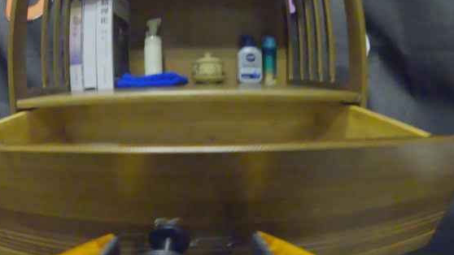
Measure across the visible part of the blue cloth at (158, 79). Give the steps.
Real size ≈ 14.8 cm
Opposite edges: (117, 81), (186, 78)
Size in pixels = √((186 − 117)² + (81 − 78)²) = 69 px
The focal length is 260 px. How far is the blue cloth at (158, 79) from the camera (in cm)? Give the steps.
Depth = focal length × real size ÷ size in pixels = 260 × 14.8 ÷ 69 = 55.8 cm
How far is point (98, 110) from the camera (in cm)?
37.8
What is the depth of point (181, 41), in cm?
64.2
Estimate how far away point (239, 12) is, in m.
0.615
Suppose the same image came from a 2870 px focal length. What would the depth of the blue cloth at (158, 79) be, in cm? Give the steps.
Depth = focal length × real size ÷ size in pixels = 2870 × 14.8 ÷ 69 = 615.6 cm
